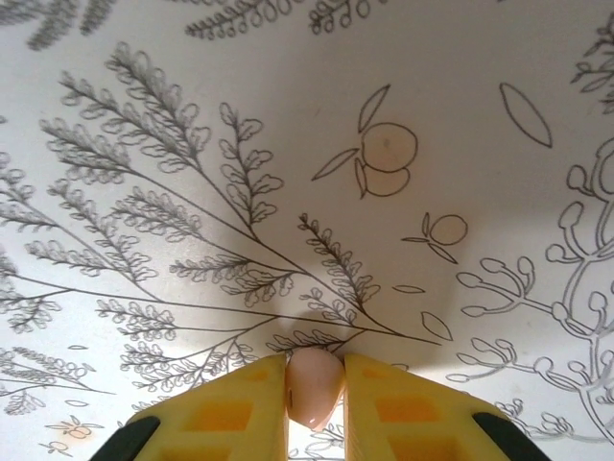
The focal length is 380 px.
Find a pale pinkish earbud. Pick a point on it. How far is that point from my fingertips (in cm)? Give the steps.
Where the fingertips would meet: at (314, 373), depth: about 9.3 cm
Pale pinkish earbud: at (314, 382), depth: about 8.3 cm
Forward = object depth - fingertip depth = 8.3 - 9.3 = -1.0 cm
Right of the fingertips: about 0.0 cm
Down from the fingertips: about -0.2 cm
Straight-line distance = sqrt(forward^2 + right^2 + down^2) = sqrt((-1.0)^2 + 0.0^2 + (-0.2)^2) = 1.0 cm
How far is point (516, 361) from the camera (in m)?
0.09
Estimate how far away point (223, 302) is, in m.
0.09
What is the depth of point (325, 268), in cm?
7.8
